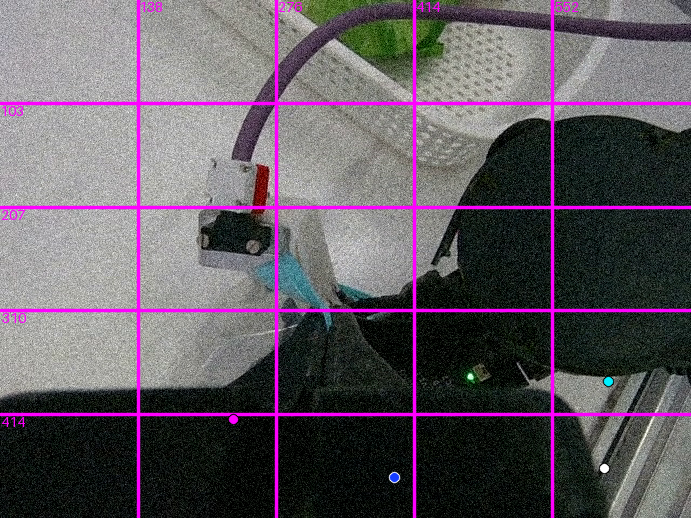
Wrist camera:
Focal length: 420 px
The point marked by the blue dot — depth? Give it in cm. 3.0
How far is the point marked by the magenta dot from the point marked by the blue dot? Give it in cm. 1.6
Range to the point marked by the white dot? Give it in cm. 30.4
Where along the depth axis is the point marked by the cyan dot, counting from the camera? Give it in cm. 32.4
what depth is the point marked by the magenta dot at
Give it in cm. 3.8
